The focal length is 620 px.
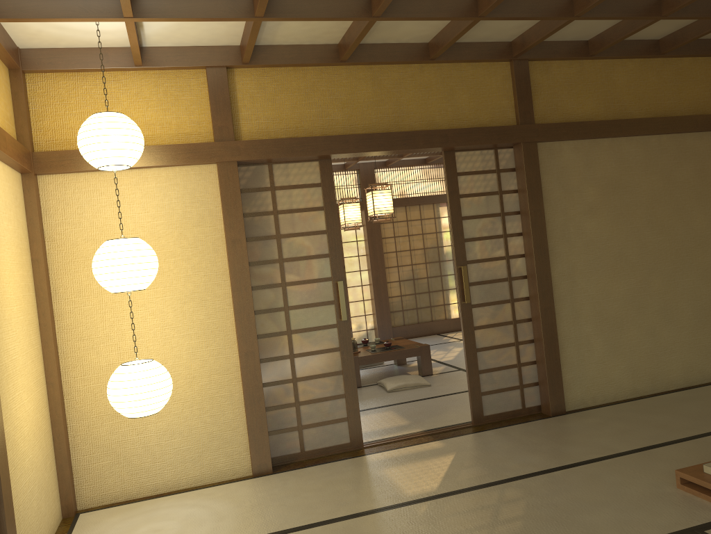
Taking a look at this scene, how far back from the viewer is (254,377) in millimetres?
4361

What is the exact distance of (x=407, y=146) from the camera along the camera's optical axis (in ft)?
15.4

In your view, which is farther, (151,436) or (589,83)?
(589,83)

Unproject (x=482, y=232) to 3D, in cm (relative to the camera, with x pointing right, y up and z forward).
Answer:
(105, 28, 506)

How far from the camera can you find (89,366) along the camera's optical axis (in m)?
4.12

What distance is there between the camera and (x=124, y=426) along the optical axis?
13.7 ft

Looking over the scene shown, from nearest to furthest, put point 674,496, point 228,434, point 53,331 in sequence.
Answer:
point 674,496
point 53,331
point 228,434

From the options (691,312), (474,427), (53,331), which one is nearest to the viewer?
(53,331)

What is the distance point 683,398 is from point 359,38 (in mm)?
3842

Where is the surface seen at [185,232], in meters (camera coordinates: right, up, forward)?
(-1.19, 0.24, 4.30)

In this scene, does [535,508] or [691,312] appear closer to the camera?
[535,508]

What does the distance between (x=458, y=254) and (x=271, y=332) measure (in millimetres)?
1629

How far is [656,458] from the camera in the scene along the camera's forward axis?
383 cm

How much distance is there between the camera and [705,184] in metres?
5.52

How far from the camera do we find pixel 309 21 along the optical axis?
407 cm

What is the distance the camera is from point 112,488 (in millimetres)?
4146

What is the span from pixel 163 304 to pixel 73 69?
65.3 inches

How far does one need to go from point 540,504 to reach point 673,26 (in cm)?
399

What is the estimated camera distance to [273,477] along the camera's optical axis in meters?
4.27

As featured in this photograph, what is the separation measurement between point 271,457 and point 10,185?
2451 millimetres

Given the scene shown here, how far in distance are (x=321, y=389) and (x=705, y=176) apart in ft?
12.8

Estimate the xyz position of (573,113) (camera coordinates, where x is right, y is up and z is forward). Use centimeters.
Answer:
(183, 128, 517)
